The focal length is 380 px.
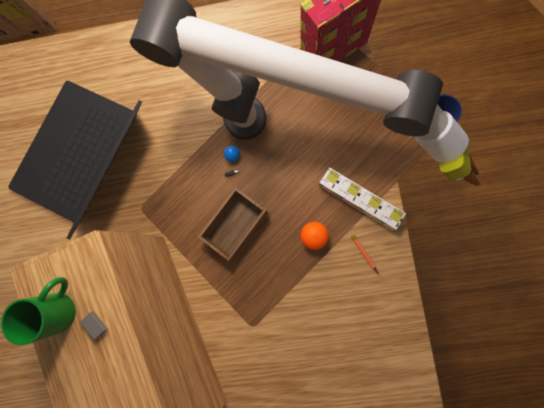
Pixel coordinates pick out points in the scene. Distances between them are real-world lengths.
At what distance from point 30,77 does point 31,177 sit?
279 millimetres

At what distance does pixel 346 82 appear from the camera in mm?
625

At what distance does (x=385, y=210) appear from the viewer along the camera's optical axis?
2.840 feet

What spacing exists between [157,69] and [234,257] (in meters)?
0.537

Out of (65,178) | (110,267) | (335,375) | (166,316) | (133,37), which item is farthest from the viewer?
(65,178)

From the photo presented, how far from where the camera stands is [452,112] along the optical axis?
841 mm

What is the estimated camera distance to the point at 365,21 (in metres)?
0.839

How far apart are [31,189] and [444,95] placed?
3.352 feet

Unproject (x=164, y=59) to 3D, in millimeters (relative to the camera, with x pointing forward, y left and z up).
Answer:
(615, 176, 237)

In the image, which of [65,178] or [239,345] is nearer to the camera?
[239,345]

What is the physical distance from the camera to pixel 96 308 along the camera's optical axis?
62.1 cm

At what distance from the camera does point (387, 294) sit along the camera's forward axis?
0.882m

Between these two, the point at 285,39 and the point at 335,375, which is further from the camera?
the point at 285,39

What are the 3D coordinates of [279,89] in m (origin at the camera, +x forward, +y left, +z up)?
(0.962, -0.018, 0.292)

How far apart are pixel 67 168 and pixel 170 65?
0.505 metres

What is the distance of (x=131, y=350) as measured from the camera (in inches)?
23.94

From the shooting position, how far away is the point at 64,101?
0.991 metres

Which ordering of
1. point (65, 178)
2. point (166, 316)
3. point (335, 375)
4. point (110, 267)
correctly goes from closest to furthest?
point (110, 267) → point (166, 316) → point (335, 375) → point (65, 178)

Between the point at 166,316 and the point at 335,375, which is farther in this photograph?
the point at 335,375

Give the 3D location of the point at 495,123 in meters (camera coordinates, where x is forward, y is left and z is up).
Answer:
(1.728, -1.029, 0.369)

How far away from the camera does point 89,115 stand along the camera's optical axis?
3.213 feet

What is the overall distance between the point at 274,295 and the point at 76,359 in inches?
17.13

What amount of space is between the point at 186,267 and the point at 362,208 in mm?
447
